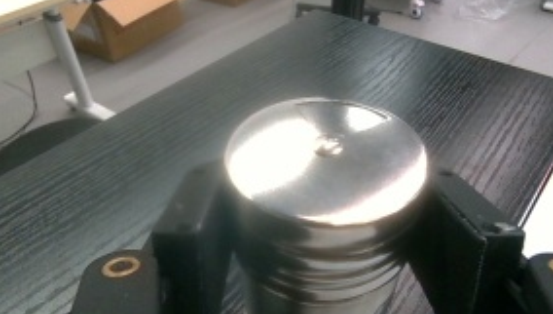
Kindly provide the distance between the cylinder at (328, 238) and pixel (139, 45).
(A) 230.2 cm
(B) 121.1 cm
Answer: (A)
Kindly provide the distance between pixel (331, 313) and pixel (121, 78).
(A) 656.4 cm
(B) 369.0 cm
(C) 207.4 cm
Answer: (C)
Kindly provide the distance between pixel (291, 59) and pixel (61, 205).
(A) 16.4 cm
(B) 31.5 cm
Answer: (A)
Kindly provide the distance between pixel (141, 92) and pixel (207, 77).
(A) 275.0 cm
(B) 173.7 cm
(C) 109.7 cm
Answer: (B)
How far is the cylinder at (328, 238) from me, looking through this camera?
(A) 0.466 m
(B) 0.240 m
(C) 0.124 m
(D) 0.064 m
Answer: (D)
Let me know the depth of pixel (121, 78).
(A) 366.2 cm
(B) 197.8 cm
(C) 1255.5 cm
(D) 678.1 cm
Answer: (B)
